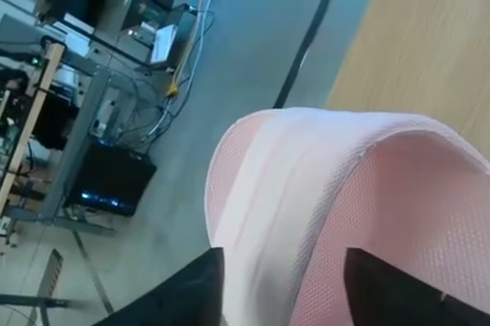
Q1. For a straight-on approach to the pink slide at (332, 181), what lateral and vertical repositioning does the gripper need first?
A1. 0.9 centimetres right / 3.0 centimetres up.

